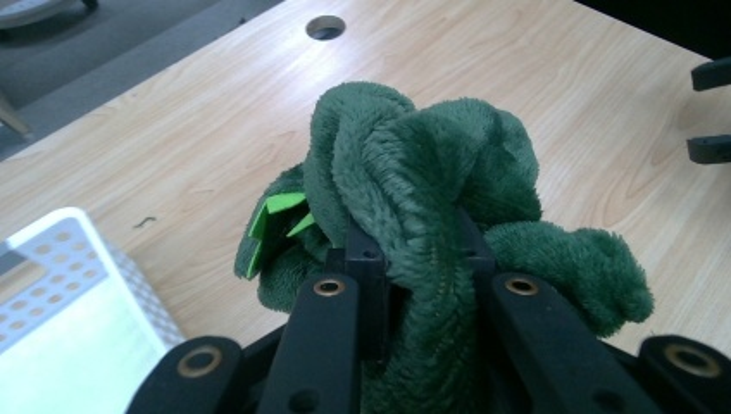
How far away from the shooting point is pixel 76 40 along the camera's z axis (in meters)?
1.391

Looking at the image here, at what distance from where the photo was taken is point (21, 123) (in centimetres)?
115.5

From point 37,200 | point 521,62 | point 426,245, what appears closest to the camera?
point 426,245

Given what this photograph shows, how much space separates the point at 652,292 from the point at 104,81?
157.6cm

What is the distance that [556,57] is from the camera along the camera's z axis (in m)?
0.418

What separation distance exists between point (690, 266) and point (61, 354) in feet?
1.615

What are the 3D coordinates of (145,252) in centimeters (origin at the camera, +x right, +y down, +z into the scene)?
(-19.0, 3.9, 32.1)

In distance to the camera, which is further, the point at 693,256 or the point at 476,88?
the point at 476,88

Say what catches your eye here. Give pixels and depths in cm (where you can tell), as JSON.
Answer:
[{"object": "cloth", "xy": [414, 199], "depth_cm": 8.1}, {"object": "white perforated basket", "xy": [61, 285], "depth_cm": 28.2}, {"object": "bright green tag", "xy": [273, 214]}]

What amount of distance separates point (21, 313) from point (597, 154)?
49.5cm

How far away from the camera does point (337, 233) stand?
0.311ft

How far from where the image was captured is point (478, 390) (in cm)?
7.6

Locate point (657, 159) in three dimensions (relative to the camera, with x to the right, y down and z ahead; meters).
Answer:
(0.272, -0.045, 0.346)

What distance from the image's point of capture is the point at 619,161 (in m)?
0.347

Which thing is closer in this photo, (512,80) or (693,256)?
(693,256)

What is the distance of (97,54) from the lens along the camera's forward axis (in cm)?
134.7

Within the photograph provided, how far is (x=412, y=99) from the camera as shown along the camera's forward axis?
396mm

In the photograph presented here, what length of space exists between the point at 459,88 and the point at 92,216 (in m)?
0.382
